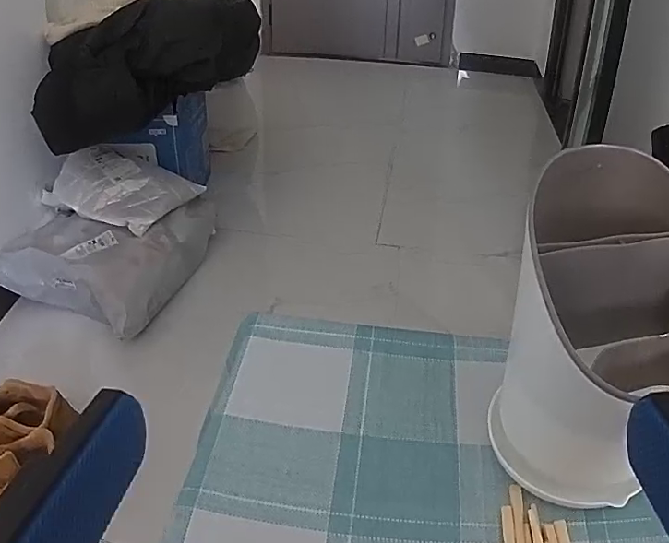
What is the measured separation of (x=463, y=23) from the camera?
2275mm

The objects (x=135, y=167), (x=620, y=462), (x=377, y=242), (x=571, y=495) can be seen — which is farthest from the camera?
(x=377, y=242)

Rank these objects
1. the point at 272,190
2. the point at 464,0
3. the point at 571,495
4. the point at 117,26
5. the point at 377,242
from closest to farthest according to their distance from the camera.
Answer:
the point at 571,495 < the point at 117,26 < the point at 377,242 < the point at 272,190 < the point at 464,0

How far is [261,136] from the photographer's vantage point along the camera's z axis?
68.07 inches

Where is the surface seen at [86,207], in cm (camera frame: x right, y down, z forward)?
(-52.0, -12.6, 110.4)

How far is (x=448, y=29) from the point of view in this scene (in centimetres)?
230.5

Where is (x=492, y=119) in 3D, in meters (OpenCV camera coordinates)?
(0.555, -0.538, 1.911)

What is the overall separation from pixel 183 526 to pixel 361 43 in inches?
96.45

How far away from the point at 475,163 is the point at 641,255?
141.3 cm

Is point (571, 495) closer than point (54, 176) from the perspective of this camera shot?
Yes

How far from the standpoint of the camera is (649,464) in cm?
9.2

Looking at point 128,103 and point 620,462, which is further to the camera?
point 128,103

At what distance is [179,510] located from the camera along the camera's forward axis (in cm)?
29.4

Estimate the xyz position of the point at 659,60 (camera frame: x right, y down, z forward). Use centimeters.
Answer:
(62.7, -40.8, 92.0)

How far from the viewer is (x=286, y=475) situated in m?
0.320

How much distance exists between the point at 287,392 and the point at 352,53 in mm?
2349

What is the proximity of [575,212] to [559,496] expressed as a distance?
0.159 m

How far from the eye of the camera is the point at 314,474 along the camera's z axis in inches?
12.63

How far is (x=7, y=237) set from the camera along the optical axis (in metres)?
1.048

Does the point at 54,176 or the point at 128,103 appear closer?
the point at 128,103

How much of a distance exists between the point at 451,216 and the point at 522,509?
3.715ft

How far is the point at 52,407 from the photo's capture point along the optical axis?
744 millimetres

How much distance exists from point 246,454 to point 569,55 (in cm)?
207.4
